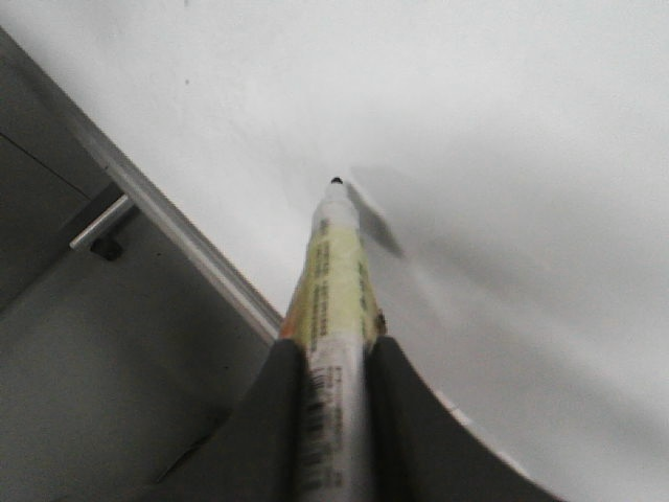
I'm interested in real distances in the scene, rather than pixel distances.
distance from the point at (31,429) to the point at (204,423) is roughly 402 mm
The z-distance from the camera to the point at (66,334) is 1213 mm.
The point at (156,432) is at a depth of 1100 mm.
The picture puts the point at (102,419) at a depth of 1130 mm.
